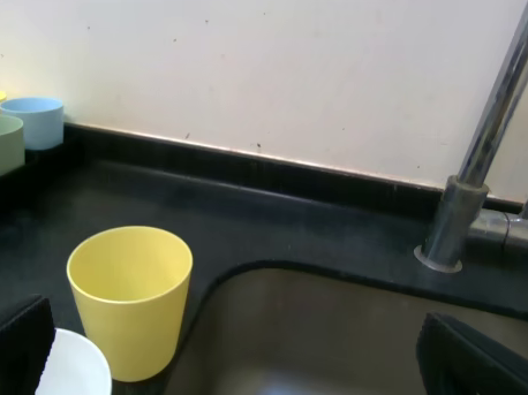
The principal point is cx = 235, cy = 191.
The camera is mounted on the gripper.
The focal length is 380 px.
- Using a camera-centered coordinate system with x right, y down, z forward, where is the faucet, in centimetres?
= (23.7, -3.5, 34.6)
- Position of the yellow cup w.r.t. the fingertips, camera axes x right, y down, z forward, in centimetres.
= (-7.7, 3.9, 18.0)
